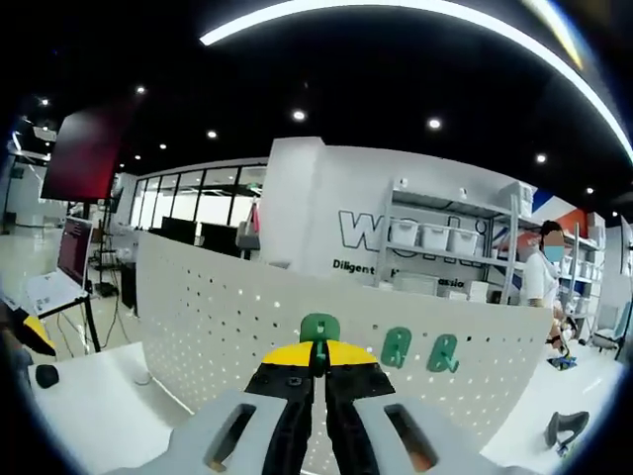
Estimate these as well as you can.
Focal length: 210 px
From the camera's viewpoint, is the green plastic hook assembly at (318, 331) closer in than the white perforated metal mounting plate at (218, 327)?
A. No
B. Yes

B

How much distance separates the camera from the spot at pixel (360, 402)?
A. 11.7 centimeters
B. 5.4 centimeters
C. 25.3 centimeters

B

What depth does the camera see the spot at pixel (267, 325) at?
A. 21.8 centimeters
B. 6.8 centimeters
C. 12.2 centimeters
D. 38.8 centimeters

A

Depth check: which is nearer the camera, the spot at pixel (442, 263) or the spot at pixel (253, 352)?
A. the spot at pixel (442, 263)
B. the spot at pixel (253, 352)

B

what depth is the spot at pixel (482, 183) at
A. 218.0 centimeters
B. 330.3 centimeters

A

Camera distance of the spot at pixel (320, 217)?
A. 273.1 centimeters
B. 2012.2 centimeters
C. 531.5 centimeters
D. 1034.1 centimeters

A

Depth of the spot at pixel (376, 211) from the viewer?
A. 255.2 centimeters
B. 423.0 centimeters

A

